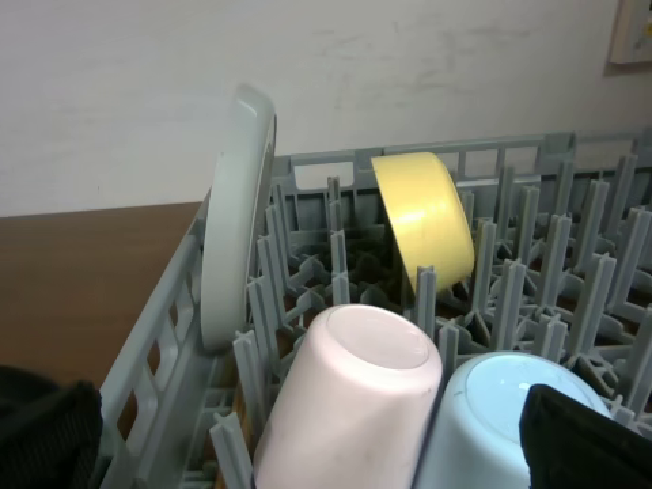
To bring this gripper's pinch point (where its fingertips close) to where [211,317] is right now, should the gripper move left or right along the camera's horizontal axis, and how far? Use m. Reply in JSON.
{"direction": "left", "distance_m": 0.060}

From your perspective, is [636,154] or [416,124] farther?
[416,124]

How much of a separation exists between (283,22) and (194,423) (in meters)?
0.458

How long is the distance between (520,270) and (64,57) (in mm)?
582

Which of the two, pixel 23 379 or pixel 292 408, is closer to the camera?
pixel 292 408

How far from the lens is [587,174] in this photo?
18.41 inches

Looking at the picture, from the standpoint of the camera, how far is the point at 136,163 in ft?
1.998

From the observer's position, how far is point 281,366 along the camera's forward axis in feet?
1.049

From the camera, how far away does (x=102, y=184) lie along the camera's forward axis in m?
0.623

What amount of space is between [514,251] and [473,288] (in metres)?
0.089

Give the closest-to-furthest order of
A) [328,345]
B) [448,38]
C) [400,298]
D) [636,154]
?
[328,345] → [400,298] → [636,154] → [448,38]

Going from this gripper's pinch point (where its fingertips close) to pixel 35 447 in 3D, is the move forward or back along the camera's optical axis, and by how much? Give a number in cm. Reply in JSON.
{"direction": "back", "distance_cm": 2.3}

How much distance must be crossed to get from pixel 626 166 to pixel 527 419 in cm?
44.6

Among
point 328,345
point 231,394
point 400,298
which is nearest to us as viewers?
point 328,345

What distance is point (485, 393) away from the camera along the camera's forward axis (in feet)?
0.556

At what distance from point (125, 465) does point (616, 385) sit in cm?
29.4

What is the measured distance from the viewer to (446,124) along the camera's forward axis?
58.5 centimetres

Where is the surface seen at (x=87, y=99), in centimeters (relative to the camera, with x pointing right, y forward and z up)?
(-31.5, 56.6, 19.1)

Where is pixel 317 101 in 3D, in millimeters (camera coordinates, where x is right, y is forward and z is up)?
(-12, 572, 186)

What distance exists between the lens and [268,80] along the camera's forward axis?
22.03 inches

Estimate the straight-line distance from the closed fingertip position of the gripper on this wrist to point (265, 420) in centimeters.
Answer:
18.1

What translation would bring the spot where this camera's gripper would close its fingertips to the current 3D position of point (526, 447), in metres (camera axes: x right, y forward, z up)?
(0.047, 0.000, -0.009)

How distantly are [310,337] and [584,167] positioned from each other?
412 millimetres

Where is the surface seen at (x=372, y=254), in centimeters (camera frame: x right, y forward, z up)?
(4.4, 42.1, -1.0)

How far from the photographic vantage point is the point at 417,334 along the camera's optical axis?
0.194 meters

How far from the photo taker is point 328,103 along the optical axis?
0.573 meters
